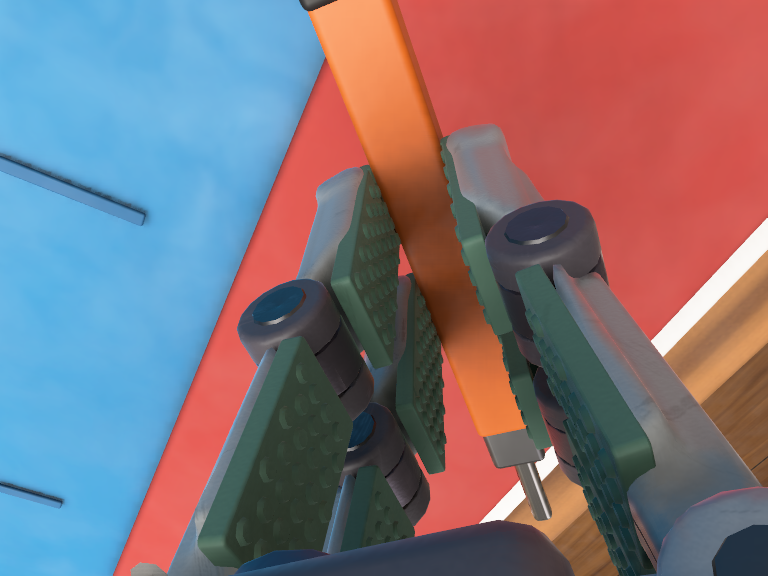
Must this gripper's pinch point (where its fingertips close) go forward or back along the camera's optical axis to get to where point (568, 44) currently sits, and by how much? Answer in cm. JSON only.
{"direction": "forward", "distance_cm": 6.3}

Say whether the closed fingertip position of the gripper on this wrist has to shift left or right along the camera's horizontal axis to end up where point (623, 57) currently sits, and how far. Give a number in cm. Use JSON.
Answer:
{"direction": "right", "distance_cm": 6.3}

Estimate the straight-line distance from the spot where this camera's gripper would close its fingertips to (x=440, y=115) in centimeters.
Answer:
9.6

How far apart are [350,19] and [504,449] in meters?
0.12

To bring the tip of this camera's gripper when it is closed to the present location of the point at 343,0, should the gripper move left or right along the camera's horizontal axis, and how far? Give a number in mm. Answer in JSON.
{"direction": "left", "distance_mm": 21}

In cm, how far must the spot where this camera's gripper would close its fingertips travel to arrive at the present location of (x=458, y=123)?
9.6

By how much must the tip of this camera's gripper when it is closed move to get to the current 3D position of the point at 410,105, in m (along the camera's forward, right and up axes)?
(-0.008, -0.008, 0.036)

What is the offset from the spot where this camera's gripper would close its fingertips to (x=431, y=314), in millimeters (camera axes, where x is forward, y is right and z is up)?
(18, -1, -7)

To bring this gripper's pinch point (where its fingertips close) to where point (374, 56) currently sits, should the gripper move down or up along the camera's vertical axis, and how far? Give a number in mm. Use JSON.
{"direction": "up", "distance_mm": 45}

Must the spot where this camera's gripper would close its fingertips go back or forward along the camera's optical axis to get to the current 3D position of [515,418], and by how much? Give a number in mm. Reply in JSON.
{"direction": "forward", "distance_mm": 32}

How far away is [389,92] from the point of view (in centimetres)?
12.7

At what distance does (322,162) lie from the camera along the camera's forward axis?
22.3cm

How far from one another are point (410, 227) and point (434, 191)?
1.0 cm

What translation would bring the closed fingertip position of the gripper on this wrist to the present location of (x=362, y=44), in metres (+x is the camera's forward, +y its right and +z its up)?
(-0.013, -0.017, 0.047)

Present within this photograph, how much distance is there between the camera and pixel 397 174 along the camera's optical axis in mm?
135

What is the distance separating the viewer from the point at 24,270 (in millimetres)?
263

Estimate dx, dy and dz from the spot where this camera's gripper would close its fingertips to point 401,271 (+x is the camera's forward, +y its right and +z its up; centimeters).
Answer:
(11.3, -0.6, 0.6)

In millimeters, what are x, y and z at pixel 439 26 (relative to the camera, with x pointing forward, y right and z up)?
(196, 17, 81)

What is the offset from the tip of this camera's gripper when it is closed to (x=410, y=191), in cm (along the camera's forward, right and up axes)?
(0.2, -0.7, 2.0)
